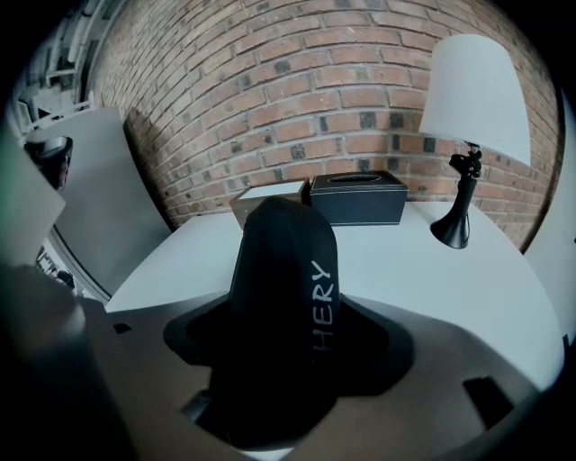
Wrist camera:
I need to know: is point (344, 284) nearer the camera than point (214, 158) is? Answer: Yes.
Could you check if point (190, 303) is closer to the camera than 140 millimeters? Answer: Yes.
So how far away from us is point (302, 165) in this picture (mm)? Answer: ~372 millimeters.
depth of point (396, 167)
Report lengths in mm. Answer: ~298 millimeters.
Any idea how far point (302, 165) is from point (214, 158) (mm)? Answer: ~319 millimeters.
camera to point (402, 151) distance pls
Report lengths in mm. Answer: ~267 millimeters.
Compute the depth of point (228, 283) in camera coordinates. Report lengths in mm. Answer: ~255 millimeters.
